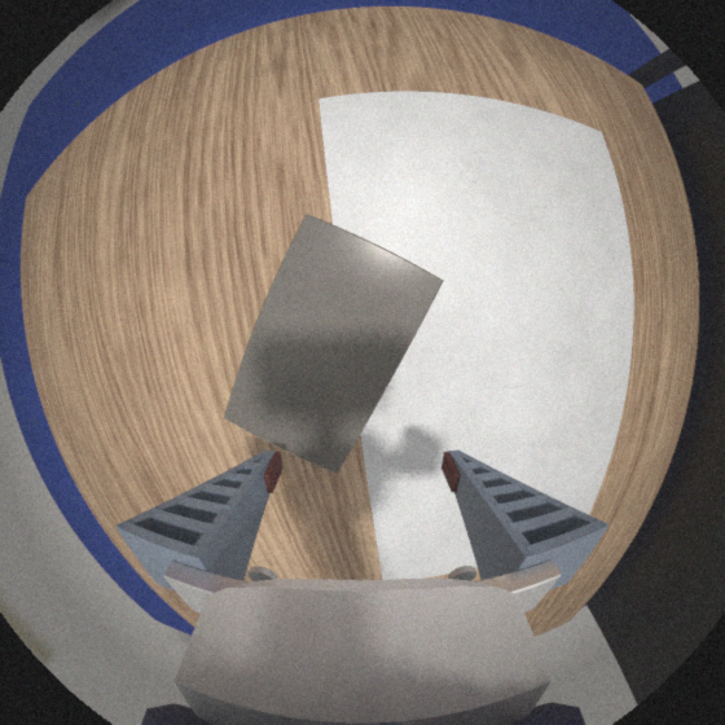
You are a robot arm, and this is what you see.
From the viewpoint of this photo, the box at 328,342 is 4.3 inches away.
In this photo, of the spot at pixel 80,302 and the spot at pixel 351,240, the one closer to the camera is the spot at pixel 351,240.
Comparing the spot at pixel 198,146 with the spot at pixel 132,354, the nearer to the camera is the spot at pixel 198,146.
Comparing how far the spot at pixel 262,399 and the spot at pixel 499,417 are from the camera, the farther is the spot at pixel 499,417.
